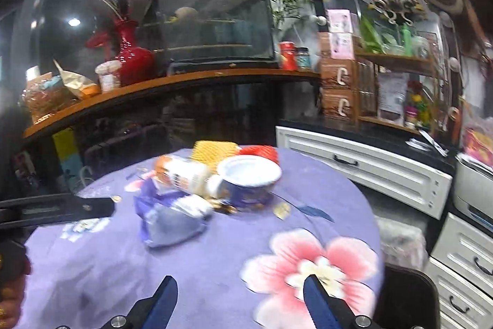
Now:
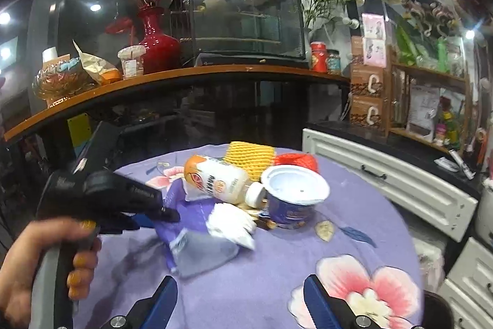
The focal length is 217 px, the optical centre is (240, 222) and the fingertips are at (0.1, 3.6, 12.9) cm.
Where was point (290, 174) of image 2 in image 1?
[244, 163]
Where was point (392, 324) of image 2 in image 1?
[346, 288]
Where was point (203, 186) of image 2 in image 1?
[171, 183]
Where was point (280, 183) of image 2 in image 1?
[235, 171]
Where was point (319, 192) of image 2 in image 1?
[270, 175]
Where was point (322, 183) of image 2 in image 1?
[274, 167]
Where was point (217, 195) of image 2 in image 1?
[184, 190]
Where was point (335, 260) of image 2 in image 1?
[289, 234]
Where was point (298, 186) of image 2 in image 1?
[252, 173]
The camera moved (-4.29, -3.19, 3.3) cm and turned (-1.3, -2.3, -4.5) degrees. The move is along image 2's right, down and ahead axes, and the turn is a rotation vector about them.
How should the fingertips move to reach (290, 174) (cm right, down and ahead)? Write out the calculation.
Same point in image 1: (244, 163)
Lens distortion: small
With the camera's turn undone = (244, 163) rotated by (1.3, 2.3, 4.5) degrees = (258, 158)
Disparity in x = 258 - 290 = -32 px
Pixels from centre = 258 - 240 = 18 px
Depth = (focal length * move right - pixels from centre * move ahead) / disparity = (217 * (-4.29) - 18 * 3.3) / (-32) = (-930.93 - 59.4) / (-32) = -990.33 / (-32) = 30.9 cm
Right of the camera ~ 7.4 cm
Down from the camera ~ -7.1 cm
Offset = (right, down, depth) - fingertips = (7.4, -7.1, 30.9) - (0.1, 3.6, 12.9) = (7.3, -10.7, 18.0) cm
If I closed now, would that point be between the fingertips? no
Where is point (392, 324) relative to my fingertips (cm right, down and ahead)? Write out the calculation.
Same point in image 1: (346, 288)
Lens distortion: too large to triangulate
Depth by eye ~ 16.1 cm
Right of the camera ~ 15.4 cm
Down from the camera ~ 10.3 cm
Offset = (right, down, depth) - fingertips = (15.4, 10.3, 16.1) - (0.1, 3.6, 12.9) = (15.3, 6.7, 3.2) cm
If I closed now, would that point be between the fingertips? no
